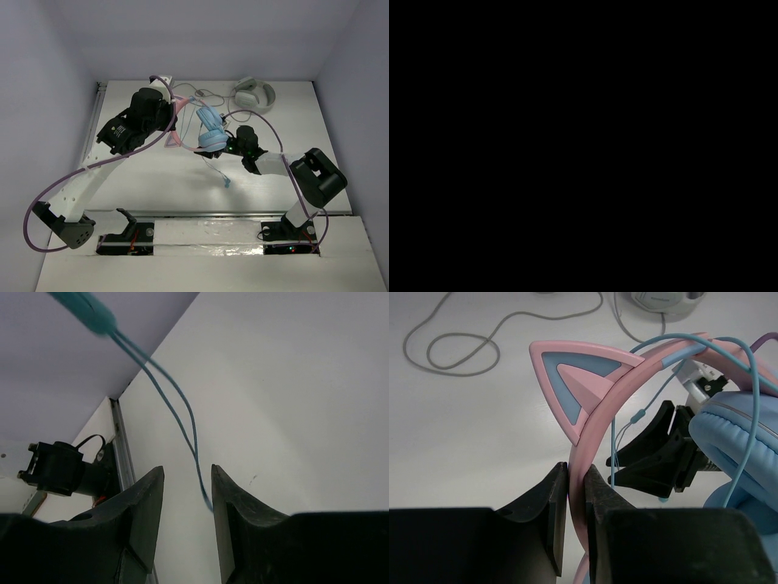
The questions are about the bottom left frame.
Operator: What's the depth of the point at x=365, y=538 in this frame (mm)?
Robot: Approx. 31 mm.
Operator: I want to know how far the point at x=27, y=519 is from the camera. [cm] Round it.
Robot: Approx. 3 cm.
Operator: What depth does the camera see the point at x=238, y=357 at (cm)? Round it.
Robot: Approx. 36 cm.
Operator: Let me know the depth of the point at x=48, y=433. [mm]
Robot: Approx. 709 mm.
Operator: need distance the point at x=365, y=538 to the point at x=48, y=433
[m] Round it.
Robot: Approx. 0.82 m.
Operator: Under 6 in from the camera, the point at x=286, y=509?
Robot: No.
